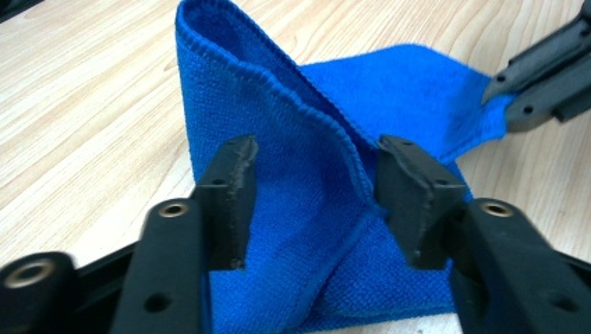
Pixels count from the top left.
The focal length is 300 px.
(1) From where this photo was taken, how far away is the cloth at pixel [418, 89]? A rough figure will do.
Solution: The camera is 19 cm from the cloth at pixel [418, 89].
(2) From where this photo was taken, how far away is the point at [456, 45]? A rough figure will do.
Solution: The camera is 22 cm from the point at [456, 45].
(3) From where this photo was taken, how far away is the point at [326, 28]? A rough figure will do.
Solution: The camera is 24 cm from the point at [326, 28].
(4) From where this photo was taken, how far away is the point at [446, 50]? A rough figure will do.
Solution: The camera is 22 cm from the point at [446, 50].
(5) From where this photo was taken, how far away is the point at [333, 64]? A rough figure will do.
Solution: The camera is 21 cm from the point at [333, 64].
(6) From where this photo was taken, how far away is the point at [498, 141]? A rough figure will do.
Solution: The camera is 17 cm from the point at [498, 141].
